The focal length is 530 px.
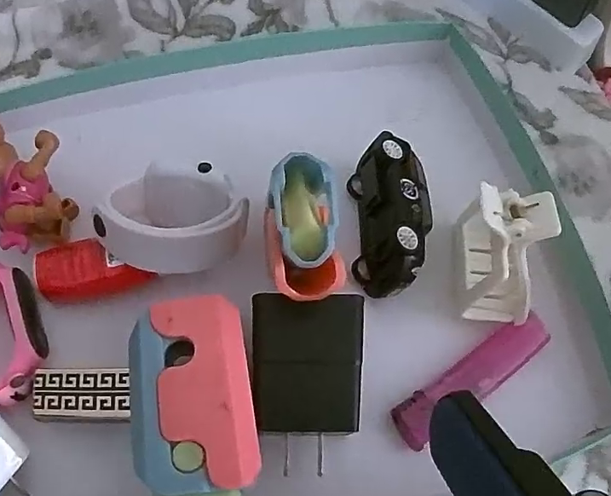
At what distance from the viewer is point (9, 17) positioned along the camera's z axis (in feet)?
0.967

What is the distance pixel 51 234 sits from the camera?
0.218 metres

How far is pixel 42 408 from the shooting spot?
0.178m

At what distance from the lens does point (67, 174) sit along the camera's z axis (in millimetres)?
247

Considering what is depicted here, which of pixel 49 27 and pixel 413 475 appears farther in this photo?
pixel 49 27

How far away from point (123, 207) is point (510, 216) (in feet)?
0.528

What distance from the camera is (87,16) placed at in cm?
30.1

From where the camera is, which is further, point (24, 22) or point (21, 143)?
point (24, 22)

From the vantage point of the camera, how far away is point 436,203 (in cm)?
25.3

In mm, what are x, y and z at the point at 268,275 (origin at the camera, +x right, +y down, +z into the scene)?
(-16, 12, 229)

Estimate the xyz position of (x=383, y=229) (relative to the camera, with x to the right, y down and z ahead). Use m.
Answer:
(0.032, -0.007, 0.217)

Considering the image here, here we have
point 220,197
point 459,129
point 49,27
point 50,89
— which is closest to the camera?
point 220,197

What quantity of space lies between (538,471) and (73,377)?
6.65 inches

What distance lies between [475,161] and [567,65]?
12.6 centimetres

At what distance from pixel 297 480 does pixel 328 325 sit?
6.2 centimetres

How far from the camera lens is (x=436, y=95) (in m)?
0.288

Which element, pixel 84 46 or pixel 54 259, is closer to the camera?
pixel 54 259

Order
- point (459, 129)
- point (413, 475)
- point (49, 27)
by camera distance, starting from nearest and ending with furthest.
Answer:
point (413, 475) < point (459, 129) < point (49, 27)

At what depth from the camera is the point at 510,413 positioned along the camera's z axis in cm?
20.7

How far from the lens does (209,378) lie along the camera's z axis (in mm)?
168

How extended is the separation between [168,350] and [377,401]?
3.42 inches

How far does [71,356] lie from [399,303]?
0.143 m

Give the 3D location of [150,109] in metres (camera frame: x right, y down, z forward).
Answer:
(-0.083, -0.076, 0.269)
